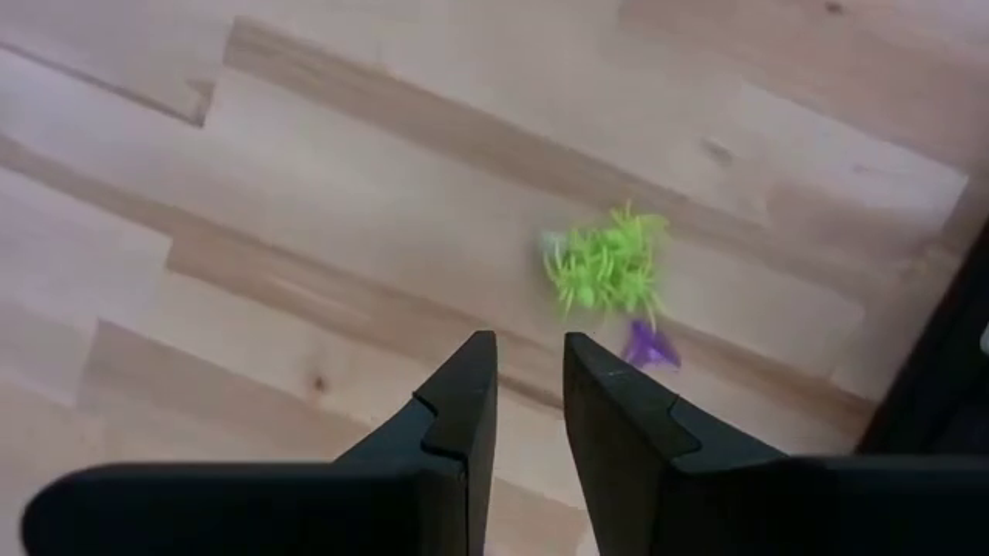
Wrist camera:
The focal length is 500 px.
Q1. Is the yellow-green trinket at <608, 266> sitting left or right of the fingertips?
A1. Right.

Q2. Still short of the yellow-green trinket at <608, 266> after the jaws advance 100 mm straight ahead?
A2. No.

